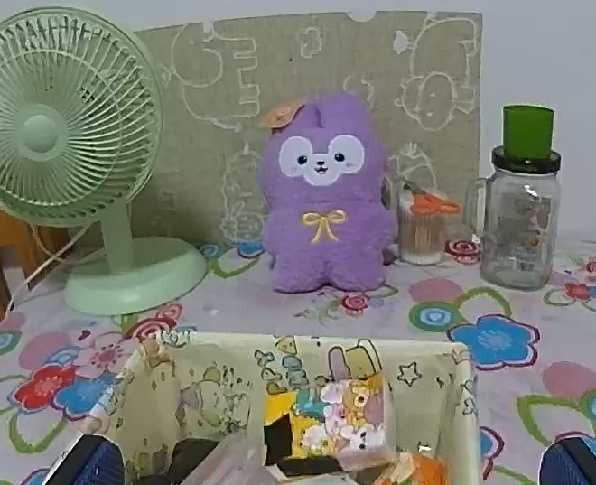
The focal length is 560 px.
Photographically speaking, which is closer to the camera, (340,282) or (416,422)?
(416,422)

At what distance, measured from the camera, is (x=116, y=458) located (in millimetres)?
106

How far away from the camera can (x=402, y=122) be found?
64.2 cm

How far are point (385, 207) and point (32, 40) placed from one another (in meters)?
0.397

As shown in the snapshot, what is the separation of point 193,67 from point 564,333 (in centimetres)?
50.8

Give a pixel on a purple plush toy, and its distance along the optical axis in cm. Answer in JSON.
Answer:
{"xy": [327, 209], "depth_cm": 56.1}

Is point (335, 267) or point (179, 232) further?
point (179, 232)

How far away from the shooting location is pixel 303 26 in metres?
0.613

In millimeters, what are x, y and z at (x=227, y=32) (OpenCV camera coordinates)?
(-86, -249, 626)

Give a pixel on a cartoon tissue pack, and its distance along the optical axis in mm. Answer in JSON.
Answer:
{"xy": [340, 417], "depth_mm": 284}

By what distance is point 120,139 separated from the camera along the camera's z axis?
0.473 metres

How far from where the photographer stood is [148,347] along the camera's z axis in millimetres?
323

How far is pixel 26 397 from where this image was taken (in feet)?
1.441

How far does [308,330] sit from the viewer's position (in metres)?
0.513

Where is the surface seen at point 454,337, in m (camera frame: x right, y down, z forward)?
(0.139, 0.083, 0.476)

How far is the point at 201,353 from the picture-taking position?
32.9 centimetres

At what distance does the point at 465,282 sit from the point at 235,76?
0.357m

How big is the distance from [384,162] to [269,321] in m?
0.214

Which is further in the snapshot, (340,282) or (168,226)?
(168,226)
